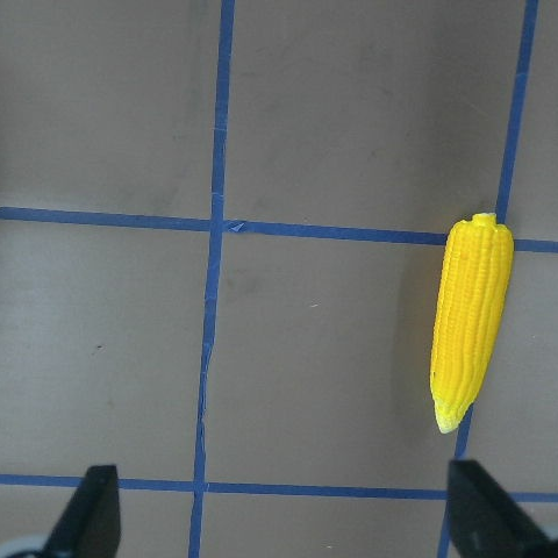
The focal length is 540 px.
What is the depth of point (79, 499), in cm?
12.5
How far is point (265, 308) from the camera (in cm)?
46.0
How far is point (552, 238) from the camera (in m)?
0.457
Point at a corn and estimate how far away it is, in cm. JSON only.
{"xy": [478, 255], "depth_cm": 41.2}
